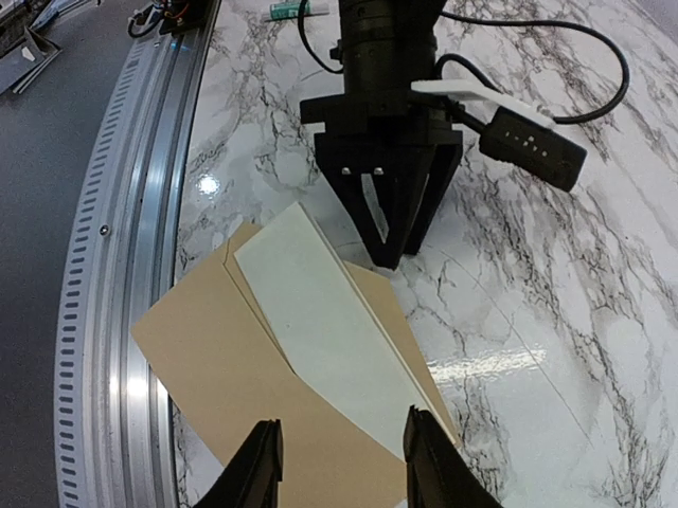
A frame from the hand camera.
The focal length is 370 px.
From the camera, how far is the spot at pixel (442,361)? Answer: Roughly 8.8 inches from the viewpoint.
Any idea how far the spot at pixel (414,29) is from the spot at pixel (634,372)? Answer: Estimated: 11.0 inches.
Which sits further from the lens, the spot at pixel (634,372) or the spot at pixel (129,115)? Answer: The spot at pixel (129,115) is further away.
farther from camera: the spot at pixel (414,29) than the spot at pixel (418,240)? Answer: No
